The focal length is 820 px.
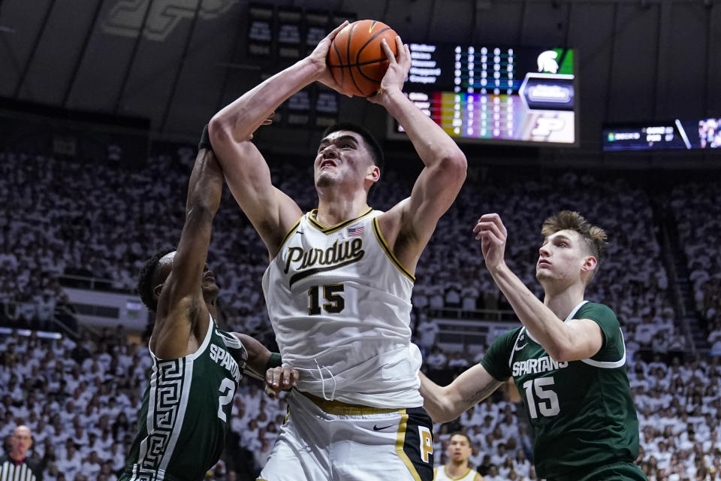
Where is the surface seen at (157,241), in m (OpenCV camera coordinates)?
(-4.83, 0.03, 19.41)

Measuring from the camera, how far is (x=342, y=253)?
3.64 metres

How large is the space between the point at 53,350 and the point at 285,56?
848cm

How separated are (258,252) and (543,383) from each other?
53.8ft

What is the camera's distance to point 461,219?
22.4 meters

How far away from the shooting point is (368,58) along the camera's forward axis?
13.0 ft

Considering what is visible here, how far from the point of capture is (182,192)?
21688 millimetres

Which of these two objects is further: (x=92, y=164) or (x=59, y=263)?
(x=92, y=164)

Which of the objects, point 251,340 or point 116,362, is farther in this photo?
point 116,362

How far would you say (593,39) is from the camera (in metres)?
22.3

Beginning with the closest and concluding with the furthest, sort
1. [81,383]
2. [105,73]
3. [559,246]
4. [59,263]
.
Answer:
1. [559,246]
2. [81,383]
3. [59,263]
4. [105,73]

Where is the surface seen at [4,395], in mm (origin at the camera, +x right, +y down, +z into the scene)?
(-5629, 2450, 12891)

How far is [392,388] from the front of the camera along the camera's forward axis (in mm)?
3551

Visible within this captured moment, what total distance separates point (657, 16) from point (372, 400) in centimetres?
2074

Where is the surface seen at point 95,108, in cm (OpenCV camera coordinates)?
(-717, -356, 2205)

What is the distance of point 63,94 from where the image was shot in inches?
850

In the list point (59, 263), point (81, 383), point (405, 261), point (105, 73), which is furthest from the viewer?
point (105, 73)

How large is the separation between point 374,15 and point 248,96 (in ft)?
59.9

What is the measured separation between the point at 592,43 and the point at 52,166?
14.7 meters

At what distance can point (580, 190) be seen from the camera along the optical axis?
23.4 m

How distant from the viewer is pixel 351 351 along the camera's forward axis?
350 cm

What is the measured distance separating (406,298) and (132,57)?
19146 mm

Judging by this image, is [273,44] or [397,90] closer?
[397,90]
